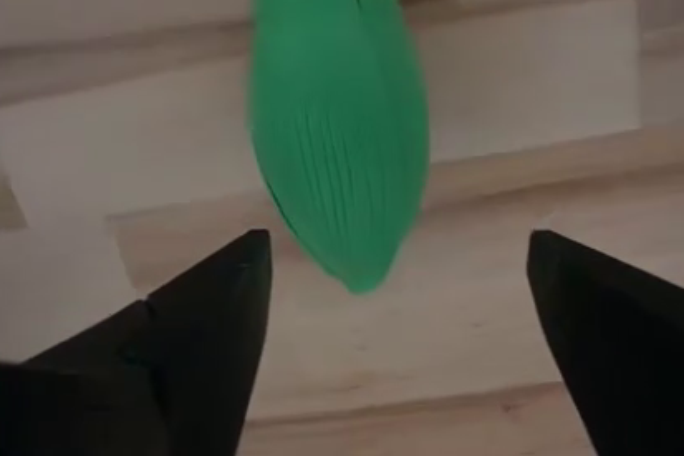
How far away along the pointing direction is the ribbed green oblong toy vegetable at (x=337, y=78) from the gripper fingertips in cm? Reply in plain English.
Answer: Along the gripper's pointing direction, the ribbed green oblong toy vegetable lies ahead of the fingertips by 2.2 cm.
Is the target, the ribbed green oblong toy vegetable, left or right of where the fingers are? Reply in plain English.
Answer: With respect to the fingers, the ribbed green oblong toy vegetable is located on the left.
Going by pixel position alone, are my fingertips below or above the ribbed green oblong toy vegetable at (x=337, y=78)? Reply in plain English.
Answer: The fingertips appear below the ribbed green oblong toy vegetable at (x=337, y=78) in the picture.
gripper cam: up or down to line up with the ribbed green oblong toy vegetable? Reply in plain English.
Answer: The gripper, to aim squarely at the ribbed green oblong toy vegetable, must move in the image up.
